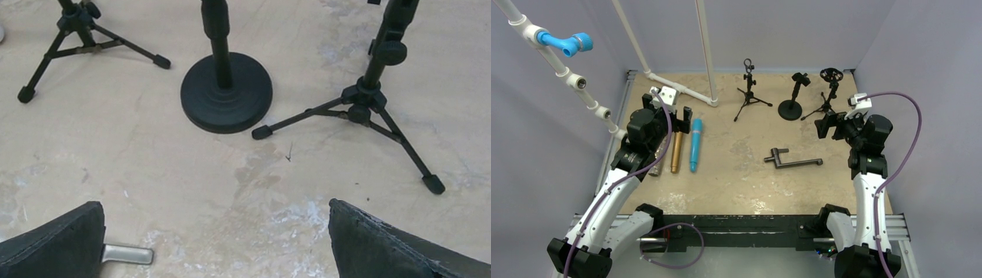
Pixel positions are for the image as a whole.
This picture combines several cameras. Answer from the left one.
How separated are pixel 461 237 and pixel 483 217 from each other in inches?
1.29

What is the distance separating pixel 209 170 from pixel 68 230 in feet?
1.010

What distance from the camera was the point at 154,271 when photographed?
36.5cm

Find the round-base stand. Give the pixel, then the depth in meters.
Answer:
(226, 87), 0.435 meters

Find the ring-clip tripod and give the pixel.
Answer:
(73, 25)

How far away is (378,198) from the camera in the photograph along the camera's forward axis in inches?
15.50

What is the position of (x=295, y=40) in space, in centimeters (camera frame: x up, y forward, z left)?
(12.8, 49.4, -6.3)

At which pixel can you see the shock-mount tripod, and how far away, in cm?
[375, 78], 35.4 cm

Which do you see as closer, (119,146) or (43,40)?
(119,146)

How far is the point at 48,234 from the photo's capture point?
99 millimetres

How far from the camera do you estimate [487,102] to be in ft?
1.451

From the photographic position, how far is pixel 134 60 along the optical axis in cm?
48.7

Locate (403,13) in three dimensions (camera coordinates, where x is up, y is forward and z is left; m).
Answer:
(0.091, 0.279, -0.114)

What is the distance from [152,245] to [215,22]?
22.7 centimetres

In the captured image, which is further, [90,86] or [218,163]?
[90,86]

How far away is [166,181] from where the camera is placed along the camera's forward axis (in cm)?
40.9

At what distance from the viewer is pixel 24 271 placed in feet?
0.268

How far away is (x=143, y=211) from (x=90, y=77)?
20.1cm

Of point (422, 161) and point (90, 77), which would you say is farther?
point (90, 77)

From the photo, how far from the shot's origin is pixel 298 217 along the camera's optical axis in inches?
15.25
